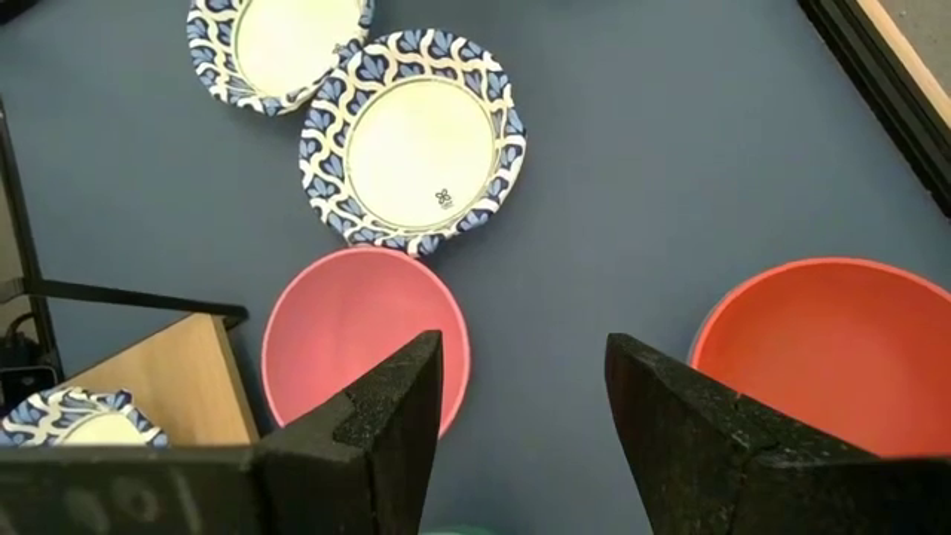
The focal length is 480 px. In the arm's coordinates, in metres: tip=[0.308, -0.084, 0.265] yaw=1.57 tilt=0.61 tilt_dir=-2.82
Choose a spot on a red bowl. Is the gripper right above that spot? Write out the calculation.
Red bowl: pixel (818, 342)
Where the gripper would land: (570, 366)
Error right in the picture ≈ 0.159 m
Error up in the picture ≈ 0.013 m
Picture right, in the arm's axes = (cos(yaw), sin(yaw)) = (cos(1.57), sin(1.57)) = (0.001, 1.000)
Picture up, in the arm's axes = (-sin(yaw), cos(yaw)) = (-1.000, 0.001)
Move = error right * picture right + error up * picture up = 0.159 * (0.001, 1.000) + 0.013 * (-1.000, 0.001) = (-0.013, 0.159) m
New position = tip + move = (0.308, -0.084) + (-0.013, 0.159) = (0.295, 0.075) m
Distance to move = sqrt((-0.013)^2 + 0.159^2) = 0.160 m
Lined up (within 0.02 m)? 0.160 >= 0.02, so no
